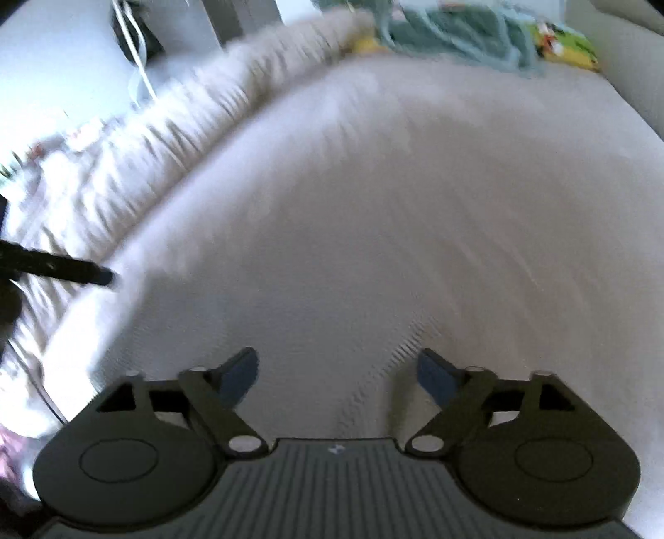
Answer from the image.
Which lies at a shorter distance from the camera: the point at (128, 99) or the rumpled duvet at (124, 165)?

The rumpled duvet at (124, 165).

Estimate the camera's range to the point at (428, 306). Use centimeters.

24.9 centimeters.

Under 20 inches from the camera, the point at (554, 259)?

Yep.

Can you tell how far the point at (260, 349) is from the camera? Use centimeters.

26.3 centimeters.

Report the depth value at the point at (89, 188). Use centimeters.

42.2 centimeters.

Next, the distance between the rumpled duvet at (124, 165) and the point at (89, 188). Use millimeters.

81 millimeters.

